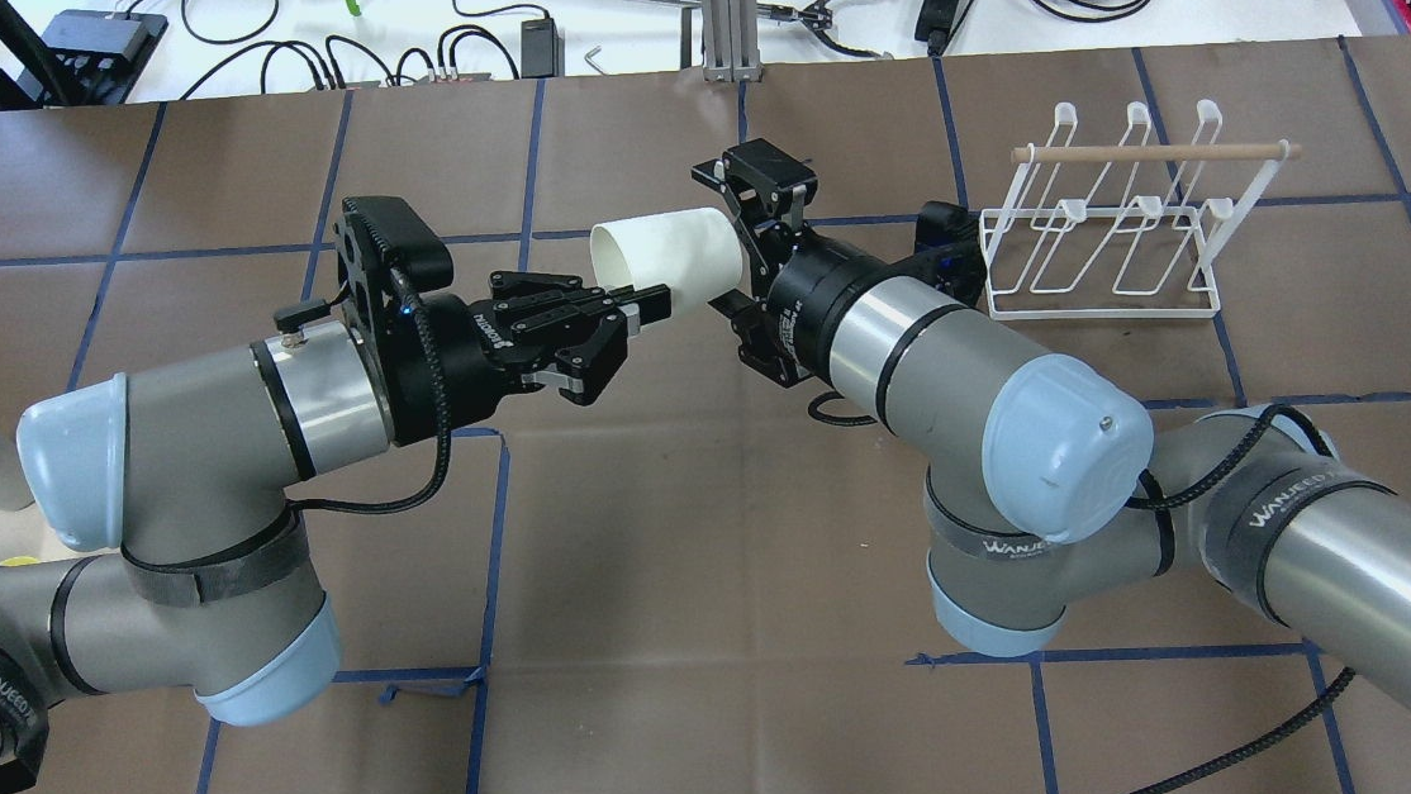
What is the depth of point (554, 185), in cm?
102.5
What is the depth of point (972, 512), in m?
0.429
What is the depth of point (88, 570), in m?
0.461
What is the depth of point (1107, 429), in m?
0.373
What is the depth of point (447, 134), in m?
1.064
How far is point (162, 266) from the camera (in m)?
1.002
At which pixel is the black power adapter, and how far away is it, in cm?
(540, 42), 121.6 cm
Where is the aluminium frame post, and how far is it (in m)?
(730, 48), 1.027 m
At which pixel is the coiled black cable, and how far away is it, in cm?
(1079, 0), 120.8 cm
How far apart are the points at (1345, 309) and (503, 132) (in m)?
0.941
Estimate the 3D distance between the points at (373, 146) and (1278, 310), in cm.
102.4
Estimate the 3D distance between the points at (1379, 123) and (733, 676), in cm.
94.4
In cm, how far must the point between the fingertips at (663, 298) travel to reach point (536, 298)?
8.2
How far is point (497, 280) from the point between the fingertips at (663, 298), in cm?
10.3
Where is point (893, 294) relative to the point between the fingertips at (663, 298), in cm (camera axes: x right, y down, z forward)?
12.6, 1.5, -10.7
